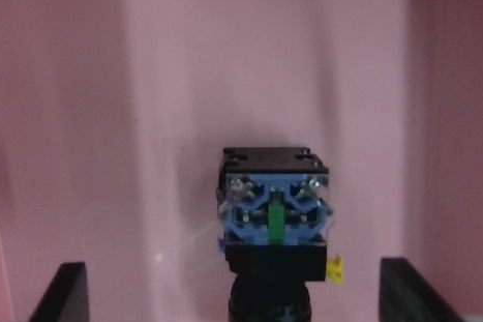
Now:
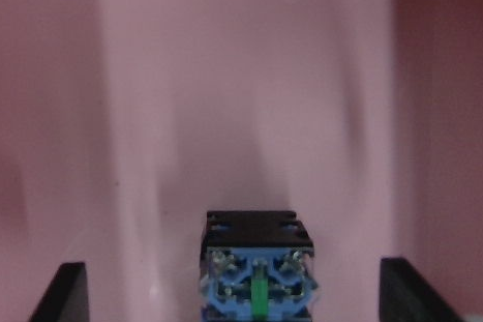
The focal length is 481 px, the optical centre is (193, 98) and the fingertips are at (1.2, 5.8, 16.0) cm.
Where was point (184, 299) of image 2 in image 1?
[201, 234]
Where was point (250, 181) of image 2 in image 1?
[265, 118]
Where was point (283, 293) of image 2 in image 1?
[299, 219]
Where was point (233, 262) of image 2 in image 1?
[251, 189]
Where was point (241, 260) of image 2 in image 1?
[259, 186]
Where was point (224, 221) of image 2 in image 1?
[241, 154]
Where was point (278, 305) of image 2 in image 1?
[294, 231]
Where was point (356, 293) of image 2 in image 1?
[367, 227]
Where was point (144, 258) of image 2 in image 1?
[162, 192]
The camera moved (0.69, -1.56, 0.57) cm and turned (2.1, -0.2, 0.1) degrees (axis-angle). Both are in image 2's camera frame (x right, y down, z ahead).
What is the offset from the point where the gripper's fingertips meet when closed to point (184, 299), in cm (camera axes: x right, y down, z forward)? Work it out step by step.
Match in image 1: (201, 234)
Lens distortion: small
Without the rotation = (201, 234) rotated by (-2.1, 0.2, -0.1) degrees = (203, 253)
Shift in y = 253 − 299 = -46 px
Pixels from centre = 253 − 98 = 155 px
Depth = (focal length × move down − pixels from centre × move ahead) / shift = (481 × (-1.56) − 155 × 0.57) / (-46) = (-750.36 − 88.35) / (-46) = -838.71 / (-46) = 18.2 cm
Right of the camera = (x − centre x) × depth / focal length = (184 − 193) × 18.2 / 481 = -0.3 cm
Down from the camera = (y − centre y) × depth / focal length = (299 − 98) × 18.2 / 481 = 7.6 cm
From the fingertips = (right, down, depth) − fingertips = (-0.3, 7.6, 18.2) − (1.2, 5.8, 16.0) = (-1.5, 1.8, 2.2) cm
Between the fingers? no
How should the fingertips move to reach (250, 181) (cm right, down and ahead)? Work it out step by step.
Match in image 1: (265, 118)
Lens distortion: small
Without the rotation = (265, 118) rotated by (-2.1, 0.2, -0.1) degrees = (267, 136)
Shift in y = 136 − 181 = -45 px
Pixels from centre = 136 − 98 = 38 px
Depth = (focal length × move down − pixels from centre × move ahead) / shift = (481 × (-1.56) − 38 × 0.57) / (-45) = (-750.36 − 21.66) / (-45) = -772.02 / (-45) = 17.2 cm
Right of the camera = (x − centre x) × depth / focal length = (250 − 193) × 17.2 / 481 = 2.0 cm
Down from the camera = (y − centre y) × depth / focal length = (181 − 98) × 17.2 / 481 = 3.0 cm
From the fingertips = (right, down, depth) − fingertips = (2.0, 3.0, 17.2) − (1.2, 5.8, 16.0) = (0.8, -2.8, 1.2) cm
Between the fingers? no
